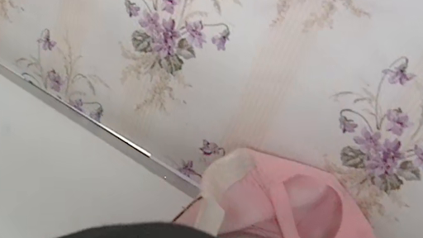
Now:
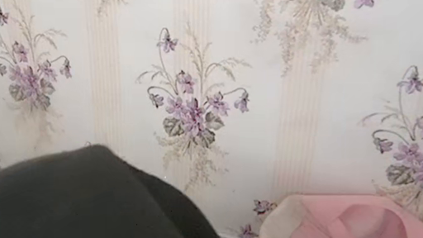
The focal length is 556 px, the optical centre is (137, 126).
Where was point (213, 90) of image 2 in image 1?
[194, 17]
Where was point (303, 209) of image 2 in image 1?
[251, 165]
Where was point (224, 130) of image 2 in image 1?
[193, 62]
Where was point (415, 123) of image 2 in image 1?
[386, 114]
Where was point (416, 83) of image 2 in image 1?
[401, 76]
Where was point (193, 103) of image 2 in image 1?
[170, 24]
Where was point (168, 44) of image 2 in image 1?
out of view
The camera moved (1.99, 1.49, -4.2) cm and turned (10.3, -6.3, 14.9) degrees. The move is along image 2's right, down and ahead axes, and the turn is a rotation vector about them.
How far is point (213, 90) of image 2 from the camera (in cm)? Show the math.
In image 1: (194, 17)
Lens distortion: small, but non-square pixels can throw off triangulation
Estimated depth ≈ 58.3 cm
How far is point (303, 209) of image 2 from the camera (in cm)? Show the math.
In image 1: (251, 165)
Lens distortion: small, but non-square pixels can throw off triangulation
Estimated depth ≈ 56.0 cm
